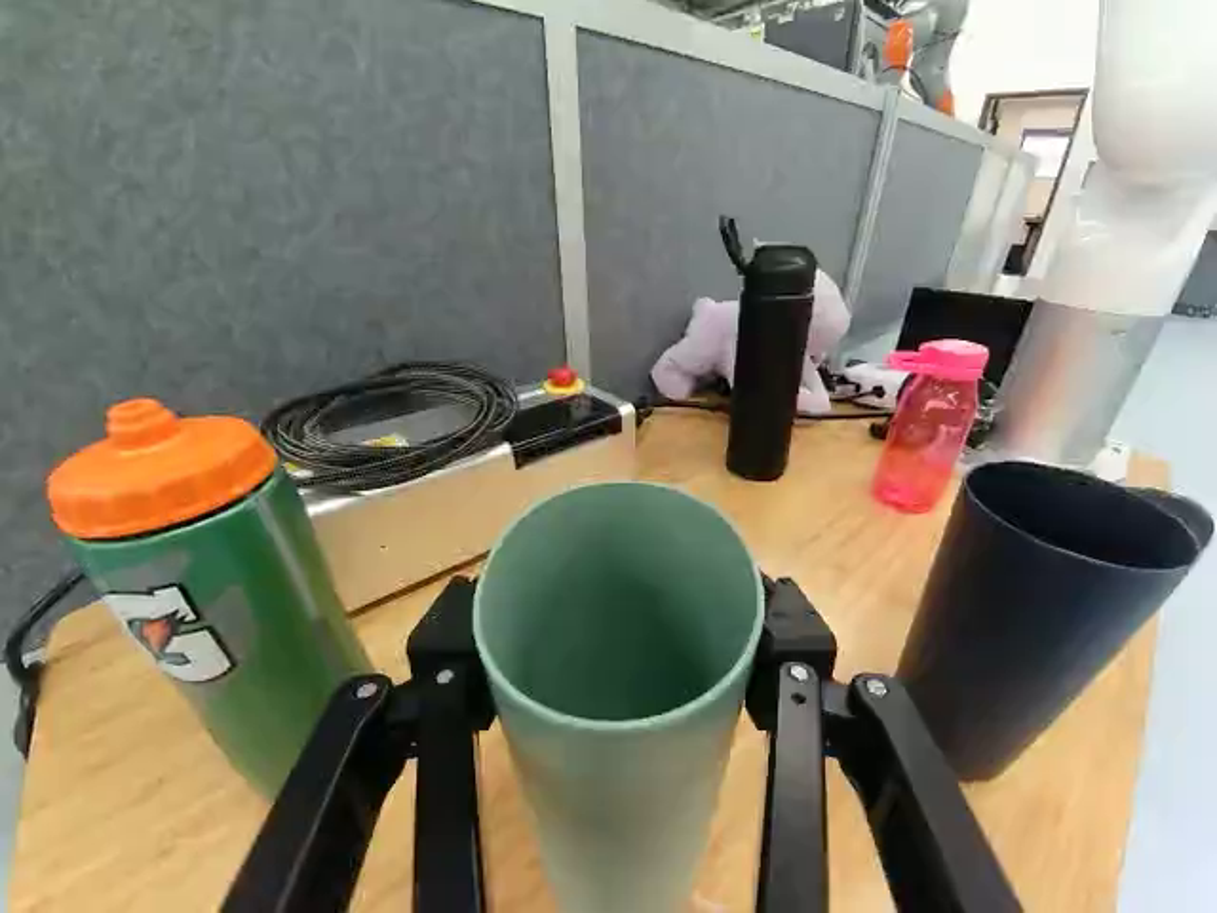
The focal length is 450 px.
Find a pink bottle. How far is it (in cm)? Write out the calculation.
Location: (932, 428)
Edges: (919, 512), (939, 338)
Size in pixels = sqrt((939 - 919)^2 + (512 - 338)^2) = 175 px
Physical size: about 17.6 cm
Depth = focal length * physical size / size in pixels = 450 * 17.6 / 175 = 45.3 cm
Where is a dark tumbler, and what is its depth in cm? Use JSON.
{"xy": [1037, 609], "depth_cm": 19.0}
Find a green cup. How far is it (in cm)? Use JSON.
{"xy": [639, 797], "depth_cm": 11.0}
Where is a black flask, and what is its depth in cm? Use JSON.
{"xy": [769, 364], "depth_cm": 47.4}
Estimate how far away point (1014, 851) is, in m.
0.226
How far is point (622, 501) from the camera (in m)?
0.153
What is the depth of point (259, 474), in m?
0.176
